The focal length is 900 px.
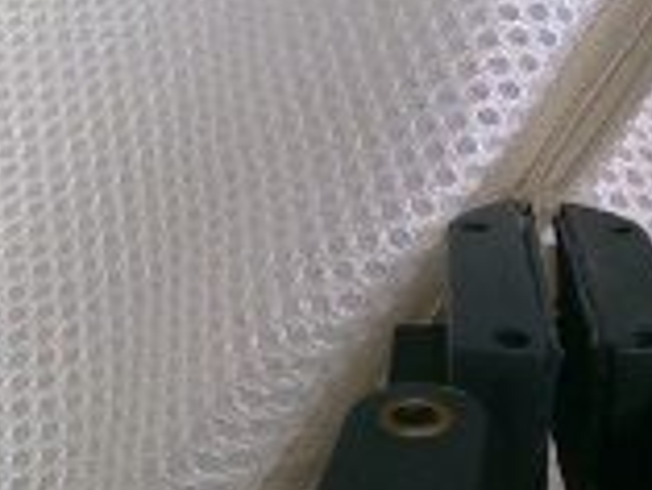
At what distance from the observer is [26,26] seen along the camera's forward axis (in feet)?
0.60

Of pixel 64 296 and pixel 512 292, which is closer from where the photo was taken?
pixel 512 292

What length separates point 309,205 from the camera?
4.98 inches

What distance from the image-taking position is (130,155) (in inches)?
6.37

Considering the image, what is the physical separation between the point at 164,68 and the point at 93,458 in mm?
74

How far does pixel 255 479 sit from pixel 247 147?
0.178 ft

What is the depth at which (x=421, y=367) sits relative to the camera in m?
0.09

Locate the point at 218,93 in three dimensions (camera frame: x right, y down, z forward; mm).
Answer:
(-17, -25, 159)

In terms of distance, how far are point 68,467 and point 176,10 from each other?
0.09 m

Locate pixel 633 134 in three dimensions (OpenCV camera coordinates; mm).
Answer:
(44, -16, 126)

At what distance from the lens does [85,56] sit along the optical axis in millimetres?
177

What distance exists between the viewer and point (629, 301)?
84 millimetres

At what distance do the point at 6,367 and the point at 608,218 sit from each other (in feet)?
0.30

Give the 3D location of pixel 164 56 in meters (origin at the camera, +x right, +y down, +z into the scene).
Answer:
(-0.028, -0.034, 0.171)

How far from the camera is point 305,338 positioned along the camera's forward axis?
11.4 centimetres

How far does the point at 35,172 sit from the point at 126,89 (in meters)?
0.02

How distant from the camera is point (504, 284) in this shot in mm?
90

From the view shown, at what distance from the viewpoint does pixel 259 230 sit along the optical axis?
5.18 inches

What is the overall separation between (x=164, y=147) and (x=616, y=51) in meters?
0.08

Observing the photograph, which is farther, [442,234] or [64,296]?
[64,296]
